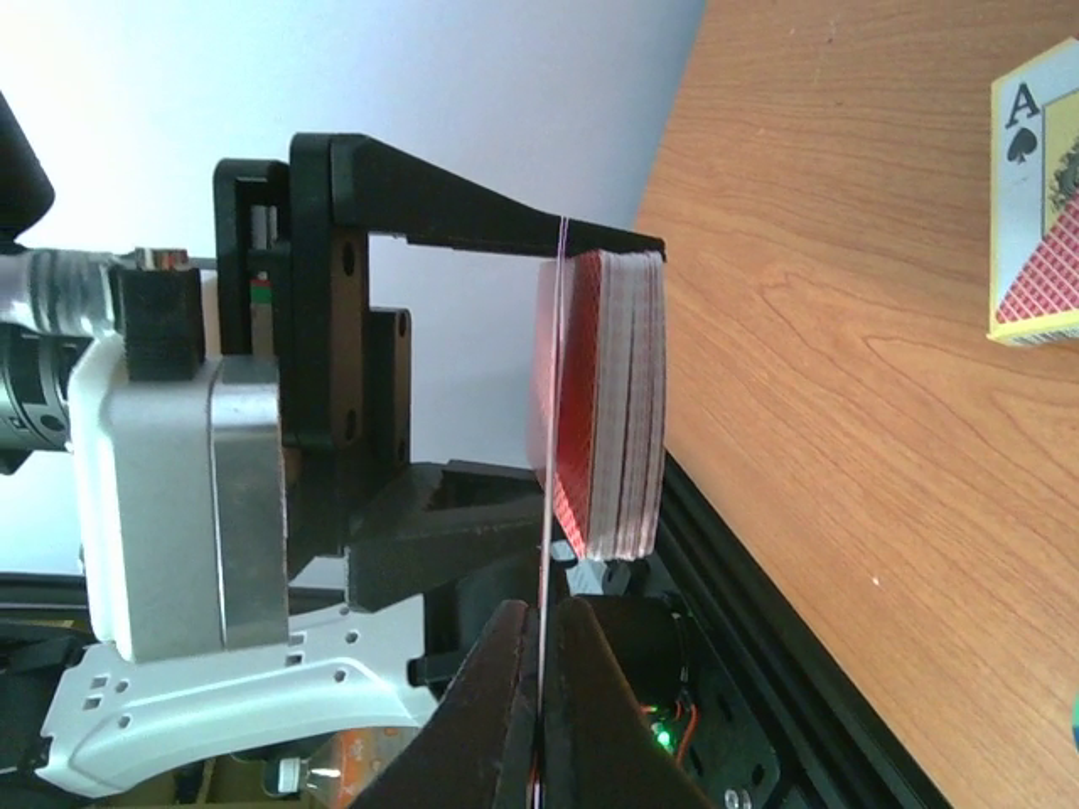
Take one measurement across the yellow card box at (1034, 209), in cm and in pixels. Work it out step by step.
Real size ≈ 9.2 cm
Endpoints: (1034, 59), (1034, 342)
Size in pixels = 342 - 59 = 283 px
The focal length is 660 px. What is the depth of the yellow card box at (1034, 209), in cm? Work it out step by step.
Depth = focal length · real size / size in pixels = 660 · 9.2 / 283 = 21.5 cm
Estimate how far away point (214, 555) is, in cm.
9.3
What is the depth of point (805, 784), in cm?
28.5
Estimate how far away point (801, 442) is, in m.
0.31
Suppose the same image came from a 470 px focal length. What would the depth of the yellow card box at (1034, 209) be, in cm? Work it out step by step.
Depth = focal length · real size / size in pixels = 470 · 9.2 / 283 = 15.3 cm
